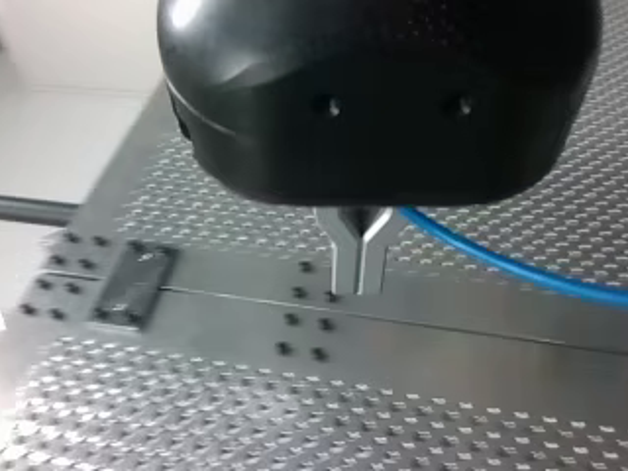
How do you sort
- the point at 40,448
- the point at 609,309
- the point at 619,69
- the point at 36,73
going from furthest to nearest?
the point at 36,73 > the point at 619,69 > the point at 609,309 > the point at 40,448

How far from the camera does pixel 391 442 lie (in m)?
0.436

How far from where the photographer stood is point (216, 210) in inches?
24.28

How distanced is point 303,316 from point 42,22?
1.773m

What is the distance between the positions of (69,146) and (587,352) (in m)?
1.725

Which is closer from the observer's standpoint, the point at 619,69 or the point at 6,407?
the point at 6,407

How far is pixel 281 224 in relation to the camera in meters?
0.598

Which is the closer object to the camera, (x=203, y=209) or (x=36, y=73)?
(x=203, y=209)

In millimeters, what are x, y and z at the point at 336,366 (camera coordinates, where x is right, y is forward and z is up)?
(18, 483, -107)

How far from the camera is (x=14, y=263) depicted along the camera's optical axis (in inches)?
65.93

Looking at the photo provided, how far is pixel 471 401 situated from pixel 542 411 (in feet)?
0.168

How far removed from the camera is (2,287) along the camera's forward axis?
161.8cm

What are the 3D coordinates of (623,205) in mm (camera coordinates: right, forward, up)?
(300, 584, 29)

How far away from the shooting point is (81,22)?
1.872m

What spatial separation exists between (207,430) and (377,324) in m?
0.164

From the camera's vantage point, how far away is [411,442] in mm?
435

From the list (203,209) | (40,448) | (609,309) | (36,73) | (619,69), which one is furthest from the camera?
(36,73)

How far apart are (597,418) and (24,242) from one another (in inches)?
65.48

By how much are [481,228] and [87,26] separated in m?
1.693

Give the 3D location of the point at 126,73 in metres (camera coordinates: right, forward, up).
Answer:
(-0.614, 1.975, 0.530)

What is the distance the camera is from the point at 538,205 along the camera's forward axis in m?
0.592

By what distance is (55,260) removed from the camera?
1.917 ft

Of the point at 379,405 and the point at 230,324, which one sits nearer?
the point at 379,405
